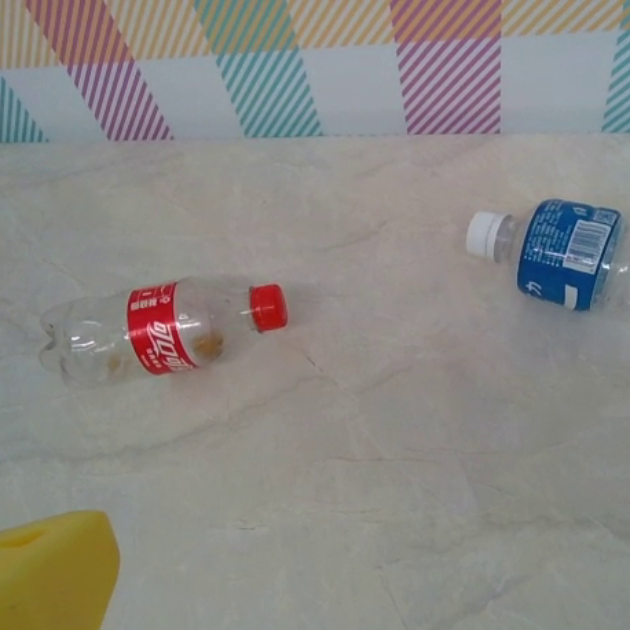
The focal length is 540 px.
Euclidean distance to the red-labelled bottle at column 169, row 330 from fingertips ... 0.277 meters.
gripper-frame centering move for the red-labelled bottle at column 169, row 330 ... Left 0.130 meters, then down 0.075 meters.
